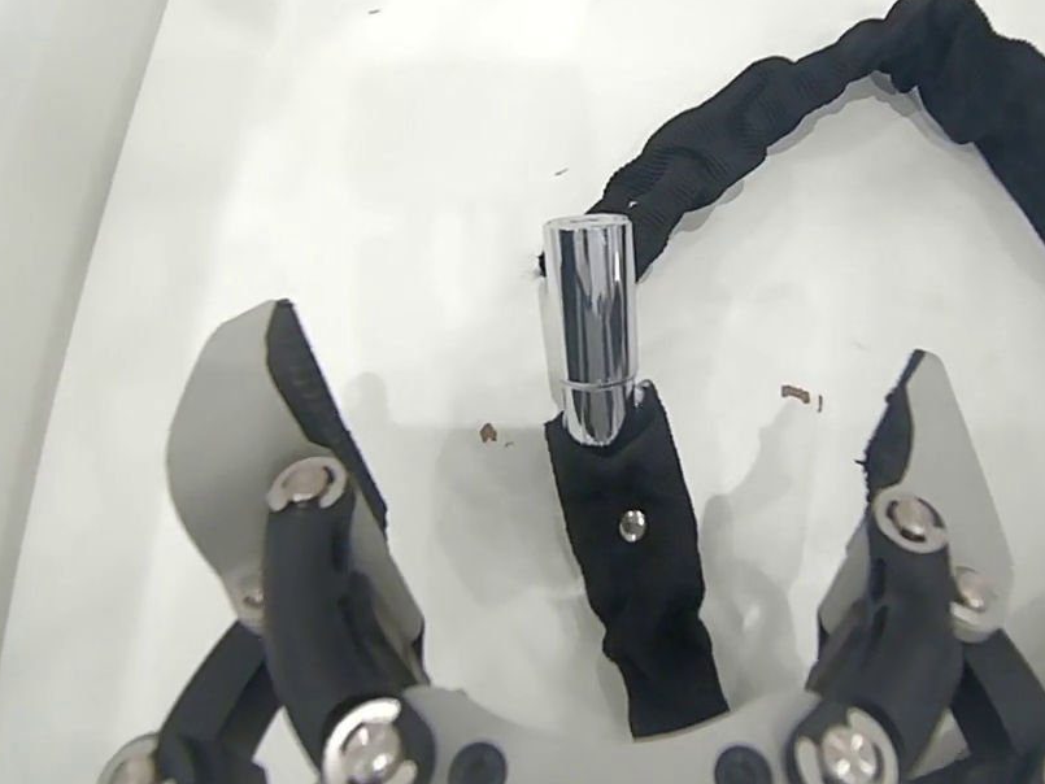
What width must the gripper clear to close on the chrome cylinder?
=> about 1.8 cm
What is the distance between the camera and the chrome cylinder?
=> about 12.1 cm
How long is the chrome cylinder in actual size?
=> about 4.9 cm
